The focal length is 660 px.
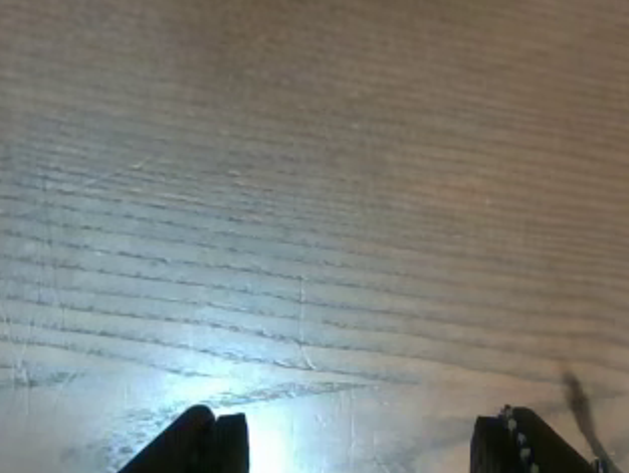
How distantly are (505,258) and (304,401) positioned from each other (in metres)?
0.096

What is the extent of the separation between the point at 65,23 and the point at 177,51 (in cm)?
3.4

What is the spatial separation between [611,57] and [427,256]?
0.339 ft

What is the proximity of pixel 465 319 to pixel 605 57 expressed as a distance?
0.375ft

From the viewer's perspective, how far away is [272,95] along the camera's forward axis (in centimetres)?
22.2

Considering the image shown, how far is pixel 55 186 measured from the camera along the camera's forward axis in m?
0.218

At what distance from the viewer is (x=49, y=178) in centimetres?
21.7

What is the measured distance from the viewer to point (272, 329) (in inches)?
9.64

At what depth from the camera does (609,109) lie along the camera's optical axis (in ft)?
0.800

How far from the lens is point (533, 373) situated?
0.887ft

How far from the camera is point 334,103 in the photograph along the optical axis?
22.6 cm

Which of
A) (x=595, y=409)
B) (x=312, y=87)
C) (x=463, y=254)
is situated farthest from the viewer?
(x=595, y=409)

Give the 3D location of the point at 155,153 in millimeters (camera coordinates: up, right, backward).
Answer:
(28, -52, -221)

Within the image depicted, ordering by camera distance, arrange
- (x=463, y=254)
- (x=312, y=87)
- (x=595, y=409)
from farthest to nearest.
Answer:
(x=595, y=409), (x=463, y=254), (x=312, y=87)

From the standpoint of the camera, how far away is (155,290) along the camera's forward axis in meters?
0.233

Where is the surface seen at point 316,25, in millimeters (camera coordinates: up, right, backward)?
(71, 1, -218)

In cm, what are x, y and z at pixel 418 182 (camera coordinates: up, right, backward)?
(2.0, 3.9, -23.9)

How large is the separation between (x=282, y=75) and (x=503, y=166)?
0.090 m

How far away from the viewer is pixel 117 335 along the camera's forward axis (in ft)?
0.773

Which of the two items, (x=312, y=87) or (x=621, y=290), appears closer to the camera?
(x=312, y=87)

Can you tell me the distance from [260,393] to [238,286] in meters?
0.044

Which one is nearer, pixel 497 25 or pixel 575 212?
pixel 497 25

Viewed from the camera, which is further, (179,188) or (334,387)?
(334,387)
